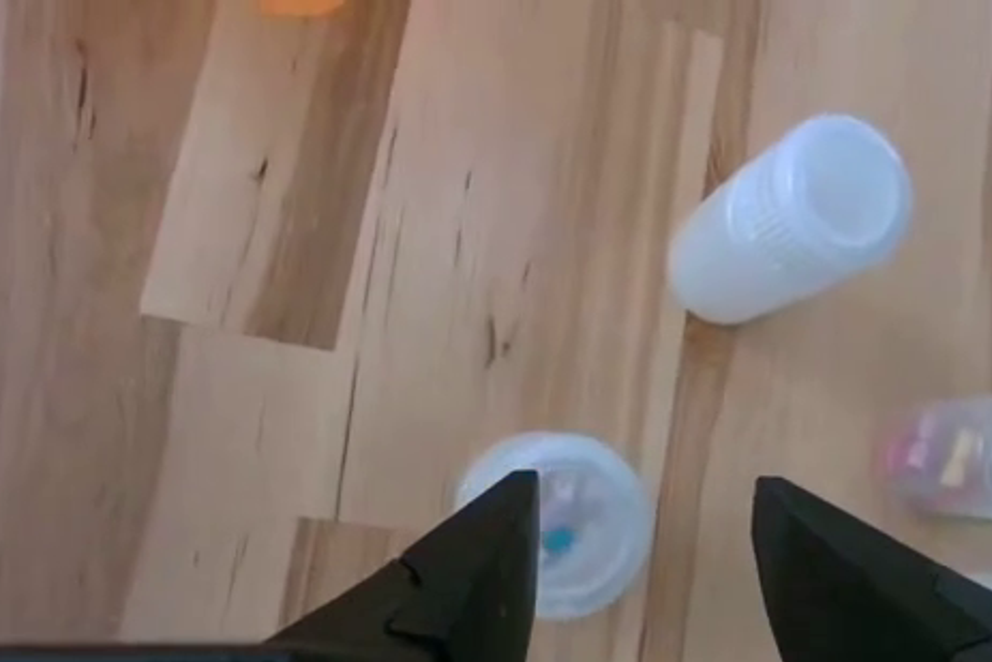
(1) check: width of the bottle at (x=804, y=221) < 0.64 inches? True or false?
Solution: False.
